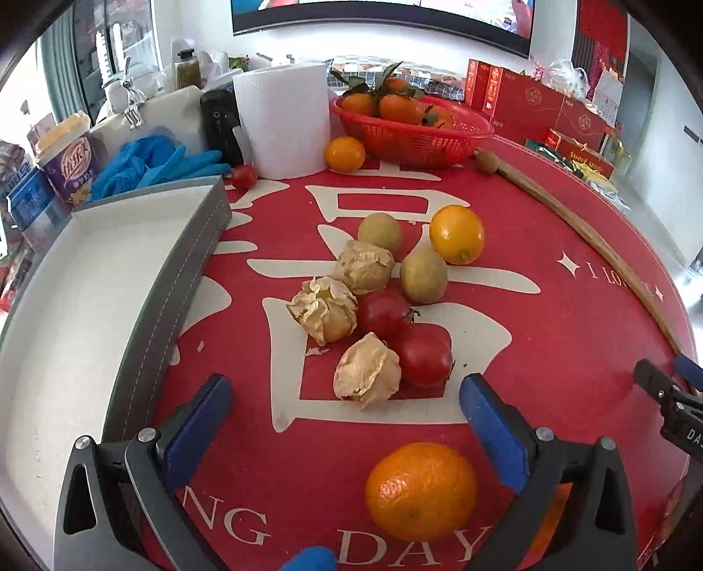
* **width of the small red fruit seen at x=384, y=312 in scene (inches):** 0.9
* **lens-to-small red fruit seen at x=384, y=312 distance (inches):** 4.5
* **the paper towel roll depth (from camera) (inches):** 6.1
